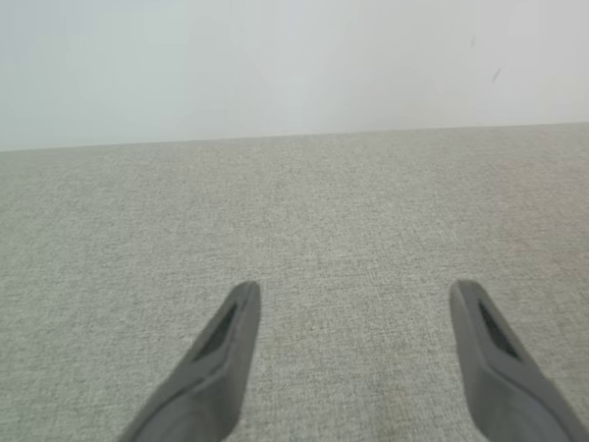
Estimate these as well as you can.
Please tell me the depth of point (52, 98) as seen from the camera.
Roughly 473 mm from the viewpoint.
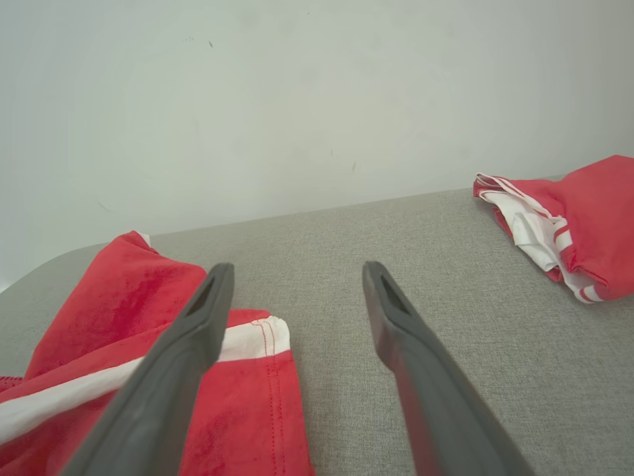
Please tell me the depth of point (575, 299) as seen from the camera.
Roughly 209 mm from the viewpoint.
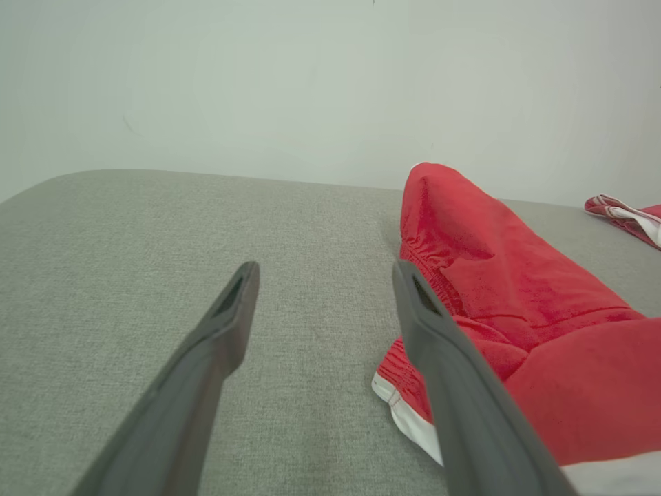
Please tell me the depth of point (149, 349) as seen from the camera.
Roughly 191 mm from the viewpoint.
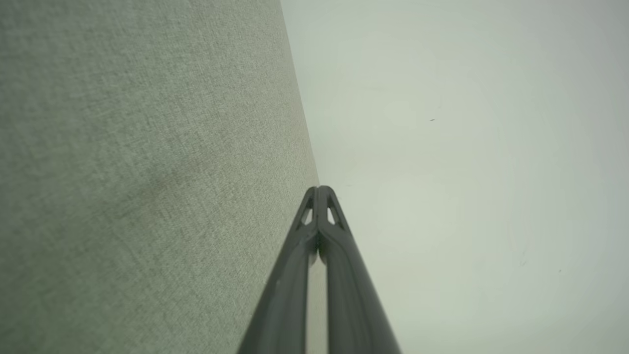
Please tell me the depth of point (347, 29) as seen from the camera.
Roughly 400 mm from the viewpoint.
